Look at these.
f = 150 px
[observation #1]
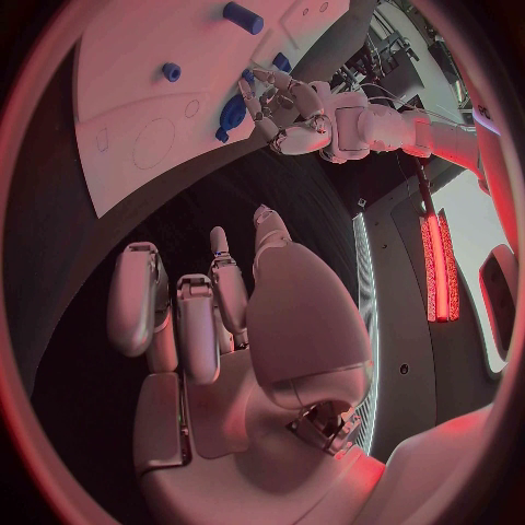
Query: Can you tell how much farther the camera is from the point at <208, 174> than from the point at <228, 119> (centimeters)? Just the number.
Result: 15.5
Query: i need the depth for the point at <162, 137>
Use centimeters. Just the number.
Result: 14.0
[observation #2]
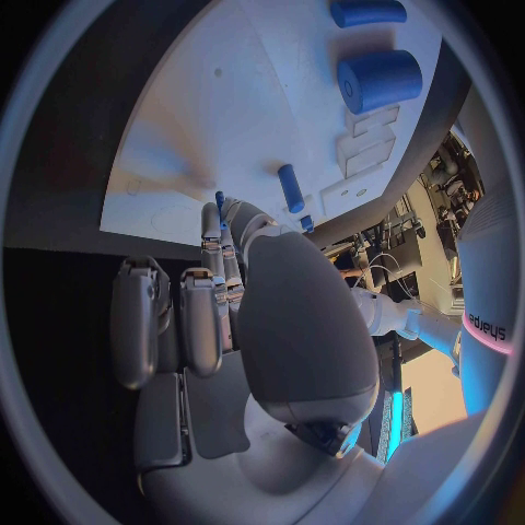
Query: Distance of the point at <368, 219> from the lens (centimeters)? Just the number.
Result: 46.7
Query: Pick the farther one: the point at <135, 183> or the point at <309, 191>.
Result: point at <309, 191>
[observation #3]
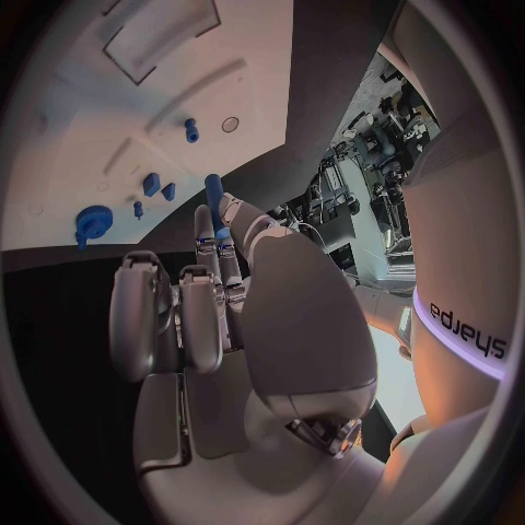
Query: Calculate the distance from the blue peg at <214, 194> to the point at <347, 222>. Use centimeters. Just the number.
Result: 158.5
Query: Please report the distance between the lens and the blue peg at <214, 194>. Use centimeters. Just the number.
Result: 13.3
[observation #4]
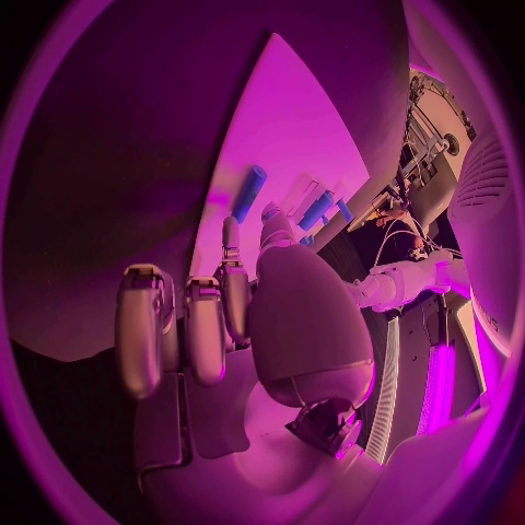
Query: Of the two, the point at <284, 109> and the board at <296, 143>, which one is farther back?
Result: board at <296, 143>
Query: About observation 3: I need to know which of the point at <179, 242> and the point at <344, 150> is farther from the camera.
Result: point at <344, 150>
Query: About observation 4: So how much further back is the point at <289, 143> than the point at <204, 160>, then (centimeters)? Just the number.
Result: 2.3
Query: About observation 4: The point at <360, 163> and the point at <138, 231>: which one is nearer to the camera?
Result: point at <138, 231>
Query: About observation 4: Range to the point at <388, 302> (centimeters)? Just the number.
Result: 29.3
